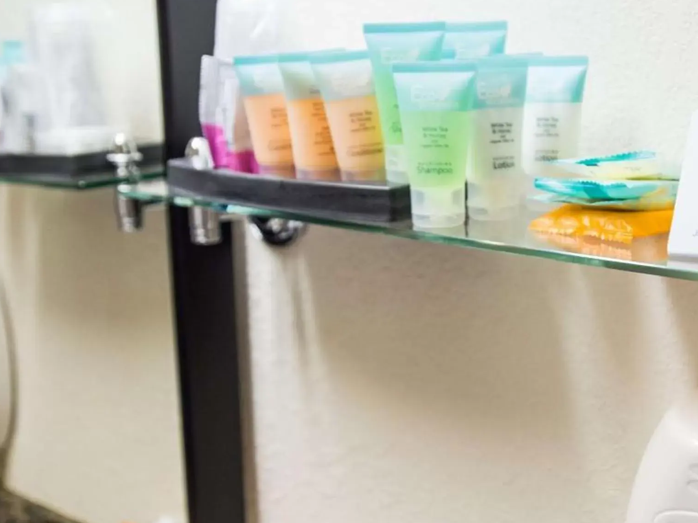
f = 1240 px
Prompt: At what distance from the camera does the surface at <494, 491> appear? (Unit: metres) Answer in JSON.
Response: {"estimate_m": 0.782}

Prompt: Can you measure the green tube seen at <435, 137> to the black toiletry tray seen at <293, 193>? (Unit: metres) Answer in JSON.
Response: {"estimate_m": 0.105}

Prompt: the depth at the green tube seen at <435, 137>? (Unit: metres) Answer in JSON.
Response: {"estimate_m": 0.636}

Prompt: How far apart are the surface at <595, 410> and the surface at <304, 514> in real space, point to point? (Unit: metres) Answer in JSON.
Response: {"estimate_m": 0.271}

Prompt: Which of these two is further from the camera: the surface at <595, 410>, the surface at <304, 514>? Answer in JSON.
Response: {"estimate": "surface at <304, 514>"}

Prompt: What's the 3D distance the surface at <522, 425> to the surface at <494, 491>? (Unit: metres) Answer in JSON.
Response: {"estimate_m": 0.051}

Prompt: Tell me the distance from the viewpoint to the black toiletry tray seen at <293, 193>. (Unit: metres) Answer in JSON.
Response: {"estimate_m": 0.699}

